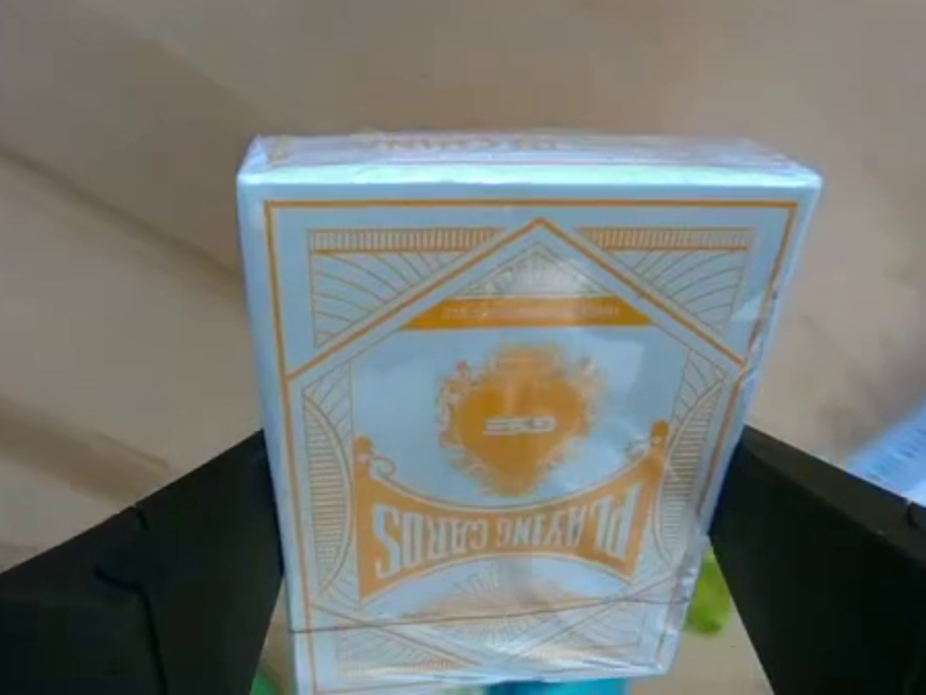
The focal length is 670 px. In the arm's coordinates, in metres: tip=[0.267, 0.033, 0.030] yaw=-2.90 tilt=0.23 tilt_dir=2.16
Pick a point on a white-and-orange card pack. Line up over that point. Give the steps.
White-and-orange card pack: pixel (520, 396)
Going straight down, the gripper lands at: (500, 446)
Error right in the picture ≈ -0.001 m
Error up in the picture ≈ 0.023 m
Picture right, in the arm's axes = (cos(yaw), sin(yaw)) = (cos(-2.90), sin(-2.90)) = (-0.971, -0.239)
Picture up, in the arm's axes = (-sin(yaw), cos(yaw)) = (0.239, -0.971)
Move = error right × picture right + error up × picture up = -0.001 × (-0.971, -0.239) + 0.023 × (0.239, -0.971) = (0.006, -0.022) m
Goal = tip + move = (0.267, 0.033) + (0.006, -0.022) = (0.273, 0.011) m
Length of the move = √(0.006² + (-0.022)²) = 0.023 m
Lined up before moving (within 0.02 m)? 0.023 ≥ 0.02, so no
